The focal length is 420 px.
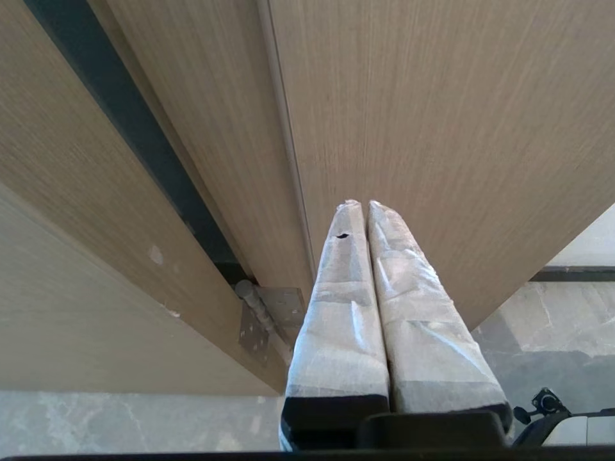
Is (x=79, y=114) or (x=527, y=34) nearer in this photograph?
(x=527, y=34)

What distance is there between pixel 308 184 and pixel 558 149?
12.6cm

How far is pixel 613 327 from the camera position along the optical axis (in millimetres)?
683

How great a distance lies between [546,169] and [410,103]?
0.090 metres

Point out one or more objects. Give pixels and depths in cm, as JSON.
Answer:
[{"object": "wooden door panel", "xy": [462, 128], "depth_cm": 18.5}]

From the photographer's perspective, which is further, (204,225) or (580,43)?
(204,225)

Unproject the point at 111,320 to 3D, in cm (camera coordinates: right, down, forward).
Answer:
(-13.5, 6.3, 29.5)

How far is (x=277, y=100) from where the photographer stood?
182 millimetres

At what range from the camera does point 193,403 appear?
27.21 inches

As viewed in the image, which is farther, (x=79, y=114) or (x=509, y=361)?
(x=509, y=361)

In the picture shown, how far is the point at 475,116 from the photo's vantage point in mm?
178

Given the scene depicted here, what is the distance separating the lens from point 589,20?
0.136 metres

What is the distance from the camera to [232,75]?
17.7 centimetres

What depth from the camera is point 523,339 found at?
2.253 feet

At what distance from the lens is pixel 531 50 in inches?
5.81

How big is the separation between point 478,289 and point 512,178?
0.179 m

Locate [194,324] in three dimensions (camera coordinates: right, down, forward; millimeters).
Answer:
(-82, 69, 308)
